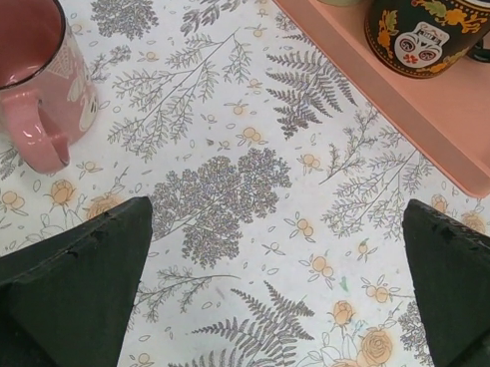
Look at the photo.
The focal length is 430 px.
Query: Is the tray located at (479, 115) more or less of a hazard to an arm working on the left side of the view than to one on the right?
1. more
2. less
Result: 2. less
Query: Suppose the image were accidentally flipped top-to-bottom. On which side of centre would the tray located at (479, 115) then be, left or right?
1. right
2. left
Result: 1. right
